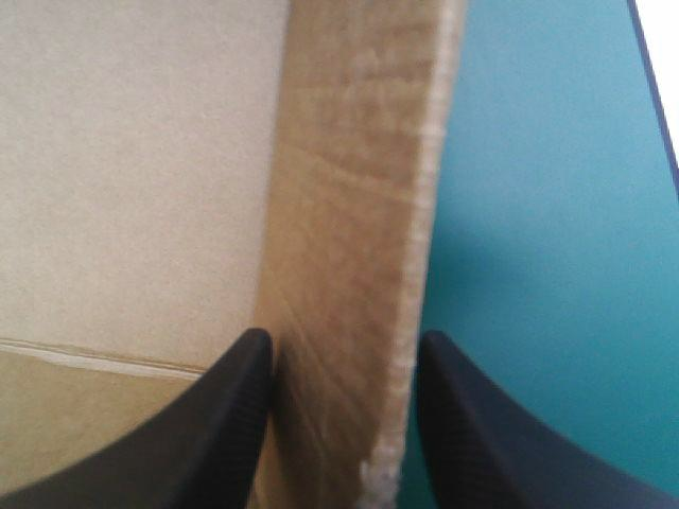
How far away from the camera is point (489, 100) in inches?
5.62

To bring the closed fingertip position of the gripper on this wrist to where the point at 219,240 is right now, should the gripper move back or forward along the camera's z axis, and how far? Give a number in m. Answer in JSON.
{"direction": "forward", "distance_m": 0.026}

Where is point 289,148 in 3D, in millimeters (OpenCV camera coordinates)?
(-13, -21, 133)

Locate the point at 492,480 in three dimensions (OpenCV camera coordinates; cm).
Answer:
(2.0, 3.3, 7.0)

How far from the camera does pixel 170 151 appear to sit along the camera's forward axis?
0.15 meters

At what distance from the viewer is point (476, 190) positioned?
0.15 meters

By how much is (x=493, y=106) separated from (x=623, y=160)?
3.7 cm

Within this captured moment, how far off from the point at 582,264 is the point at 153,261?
4.70 inches

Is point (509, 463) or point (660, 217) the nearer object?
point (509, 463)

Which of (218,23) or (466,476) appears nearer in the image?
(466,476)

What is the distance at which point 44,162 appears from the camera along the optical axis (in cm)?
14.4

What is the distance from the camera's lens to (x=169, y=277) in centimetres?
14.8

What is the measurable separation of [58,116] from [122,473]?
0.364 ft

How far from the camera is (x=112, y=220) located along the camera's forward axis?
0.479 feet

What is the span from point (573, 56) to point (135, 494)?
139 millimetres

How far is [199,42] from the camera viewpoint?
0.14 metres

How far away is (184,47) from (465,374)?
112mm

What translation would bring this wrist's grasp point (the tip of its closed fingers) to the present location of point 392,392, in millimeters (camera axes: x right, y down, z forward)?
(7, -7, -42)

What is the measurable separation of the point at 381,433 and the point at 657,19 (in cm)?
12.9

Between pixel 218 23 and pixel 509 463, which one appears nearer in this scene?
pixel 509 463

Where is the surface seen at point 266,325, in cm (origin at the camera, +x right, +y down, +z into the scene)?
(-1.9, 2.5, 13.7)

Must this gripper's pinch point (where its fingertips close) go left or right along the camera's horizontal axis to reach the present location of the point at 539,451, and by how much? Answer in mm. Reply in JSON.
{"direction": "right", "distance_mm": 27}

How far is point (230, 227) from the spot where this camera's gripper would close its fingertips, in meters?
0.05

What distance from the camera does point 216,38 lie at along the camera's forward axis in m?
0.15

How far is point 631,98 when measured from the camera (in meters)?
0.14
